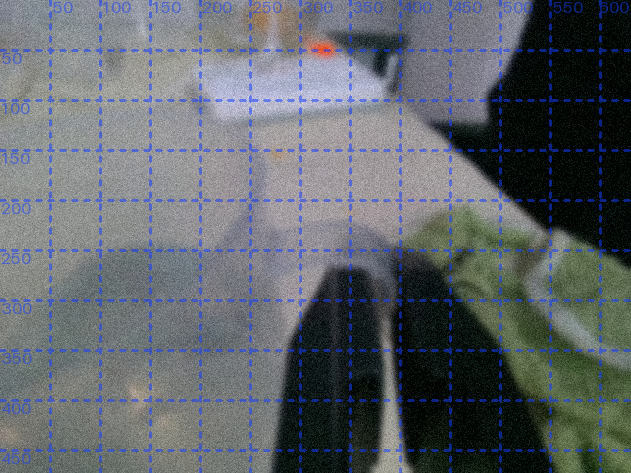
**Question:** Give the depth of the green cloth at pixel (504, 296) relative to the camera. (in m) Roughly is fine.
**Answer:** The green cloth at pixel (504, 296) appears at a camera distance of 0.20 m.

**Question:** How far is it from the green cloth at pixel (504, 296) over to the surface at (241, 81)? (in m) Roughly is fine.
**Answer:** The real-world distance between the green cloth at pixel (504, 296) and the surface at (241, 81) is approximately 0.31 m.

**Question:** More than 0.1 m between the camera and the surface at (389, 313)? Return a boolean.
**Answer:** false

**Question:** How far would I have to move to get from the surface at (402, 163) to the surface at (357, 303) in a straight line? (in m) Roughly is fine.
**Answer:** The surface at (402, 163) and the surface at (357, 303) are 0.29 m apart.

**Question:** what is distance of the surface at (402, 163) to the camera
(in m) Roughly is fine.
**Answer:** The distance from the camera to the surface at (402, 163) comes out to 0.34 m.

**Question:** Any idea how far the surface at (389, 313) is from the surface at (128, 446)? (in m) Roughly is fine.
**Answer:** A straight line from the surface at (389, 313) to the surface at (128, 446) would be 0.11 m long.

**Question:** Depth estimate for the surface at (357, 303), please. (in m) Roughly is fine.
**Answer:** The camera sees the surface at (357, 303) at a depth of 0.07 m.

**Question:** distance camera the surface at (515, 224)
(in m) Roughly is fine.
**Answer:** From where the picture was taken, the surface at (515, 224) is about 0.25 m away.

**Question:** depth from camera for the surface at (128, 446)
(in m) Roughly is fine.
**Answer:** The range from the camera to the surface at (128, 446) is 0.13 m.

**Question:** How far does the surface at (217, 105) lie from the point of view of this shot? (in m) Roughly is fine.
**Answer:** From the viewpoint of this photo, the surface at (217, 105) is 0.35 m away.

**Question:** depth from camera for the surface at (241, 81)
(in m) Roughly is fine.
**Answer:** The surface at (241, 81) is at a depth of 0.38 m.

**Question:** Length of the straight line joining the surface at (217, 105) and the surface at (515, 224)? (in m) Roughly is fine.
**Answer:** Going straight from the surface at (217, 105) to the surface at (515, 224) covers 0.26 m.

